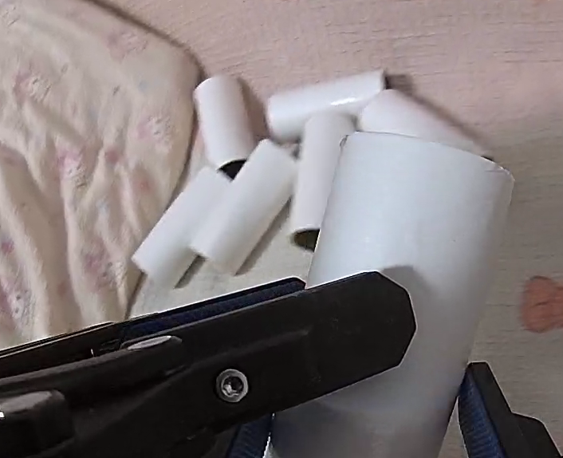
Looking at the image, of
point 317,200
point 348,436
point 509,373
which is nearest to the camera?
point 348,436

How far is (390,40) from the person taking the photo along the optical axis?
1.206 feet

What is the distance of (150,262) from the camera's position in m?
0.377

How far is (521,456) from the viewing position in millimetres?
76

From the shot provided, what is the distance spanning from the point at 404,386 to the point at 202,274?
29.3 cm

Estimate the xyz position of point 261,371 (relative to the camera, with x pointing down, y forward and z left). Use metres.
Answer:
(0.022, 0.076, 0.003)

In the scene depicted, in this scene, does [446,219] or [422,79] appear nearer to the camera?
[446,219]

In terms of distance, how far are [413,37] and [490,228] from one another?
12.26 inches

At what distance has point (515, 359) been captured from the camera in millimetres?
269

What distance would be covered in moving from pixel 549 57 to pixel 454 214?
346mm

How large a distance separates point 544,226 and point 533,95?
0.121m

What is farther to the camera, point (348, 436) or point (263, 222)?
point (263, 222)

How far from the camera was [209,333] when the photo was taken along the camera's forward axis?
0.244 ft

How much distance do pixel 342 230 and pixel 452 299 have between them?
0.029 metres

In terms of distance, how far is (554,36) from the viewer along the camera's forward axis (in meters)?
0.345

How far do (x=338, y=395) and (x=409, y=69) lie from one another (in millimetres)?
333

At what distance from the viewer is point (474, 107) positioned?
0.365 metres

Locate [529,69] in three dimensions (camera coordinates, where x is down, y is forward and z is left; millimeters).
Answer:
(-138, 359, -204)

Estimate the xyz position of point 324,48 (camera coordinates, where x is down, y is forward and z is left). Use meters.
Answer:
(-0.142, 0.366, -0.030)

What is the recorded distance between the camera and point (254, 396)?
75mm

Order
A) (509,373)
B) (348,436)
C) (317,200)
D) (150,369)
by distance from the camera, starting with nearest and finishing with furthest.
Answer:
1. (150,369)
2. (348,436)
3. (509,373)
4. (317,200)

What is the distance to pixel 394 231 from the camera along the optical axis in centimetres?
10.4
